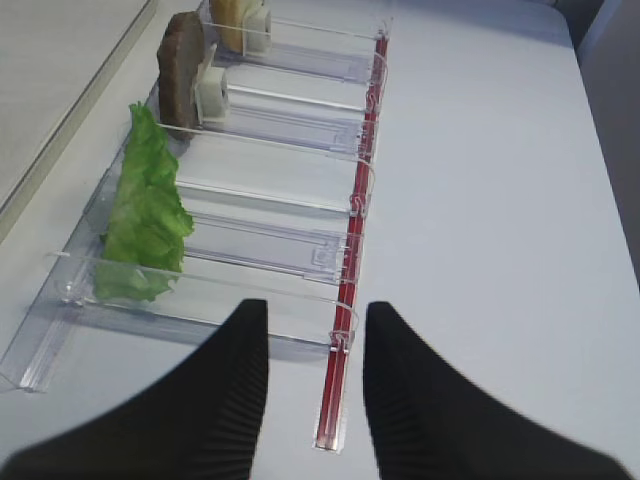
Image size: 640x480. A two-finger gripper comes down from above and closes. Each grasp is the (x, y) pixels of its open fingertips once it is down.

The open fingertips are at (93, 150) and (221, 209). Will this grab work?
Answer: Yes

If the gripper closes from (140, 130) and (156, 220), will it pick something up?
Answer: No

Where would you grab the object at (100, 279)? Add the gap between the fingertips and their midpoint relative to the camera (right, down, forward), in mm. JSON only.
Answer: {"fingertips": [[110, 210], [204, 187]], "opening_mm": 51, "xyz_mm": [-91, -15, 271]}

